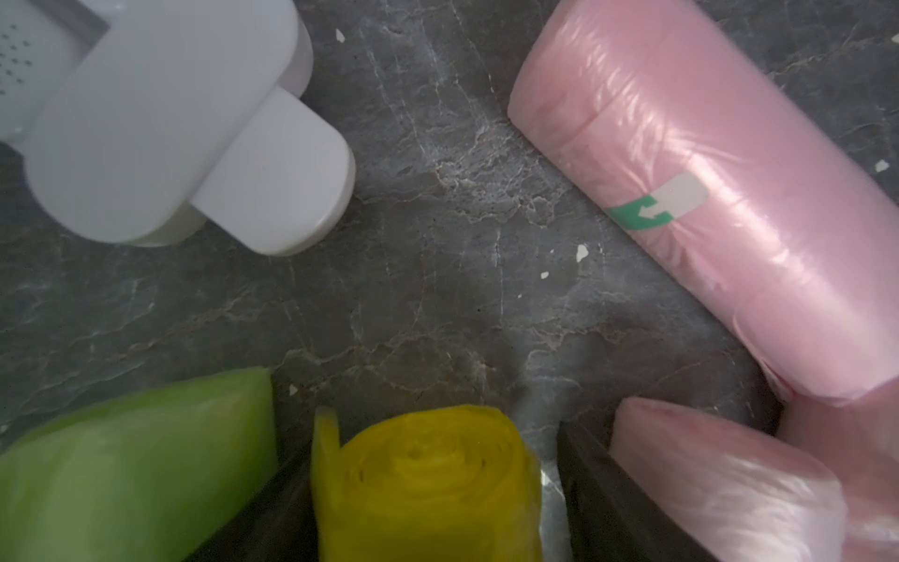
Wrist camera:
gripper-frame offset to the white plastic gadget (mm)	left by 71, up by 82 and forward by 22
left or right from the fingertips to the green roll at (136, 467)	left
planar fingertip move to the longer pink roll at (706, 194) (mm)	right by 66 and up by 68
